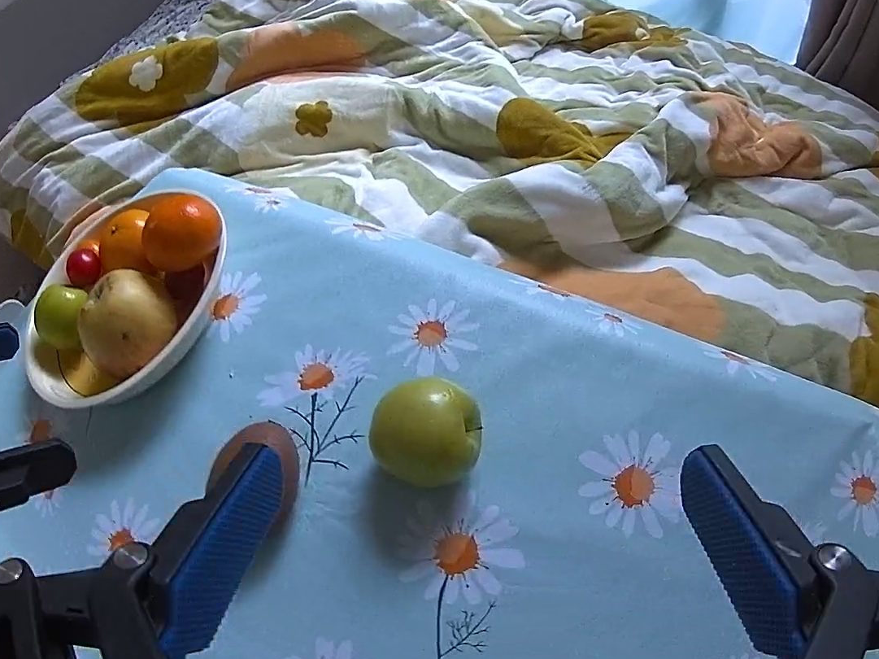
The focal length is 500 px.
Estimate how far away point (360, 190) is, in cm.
61.1
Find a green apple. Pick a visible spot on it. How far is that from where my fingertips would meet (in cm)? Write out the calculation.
Where the fingertips would meet: pixel (482, 451), depth ≈ 12.9 cm
Green apple: pixel (425, 429), depth ≈ 22.0 cm
Ahead = object depth - fingertip depth = 22.0 - 12.9 = 9.1 cm
Right of the fingertips ≈ -2.5 cm
Down from the fingertips ≈ 1.6 cm
Total distance = sqrt(ahead^2 + right^2 + down^2) = sqrt(9.1^2 + (-2.5)^2 + 1.6^2) = 9.6 cm
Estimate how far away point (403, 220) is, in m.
0.581
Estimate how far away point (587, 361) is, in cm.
29.0
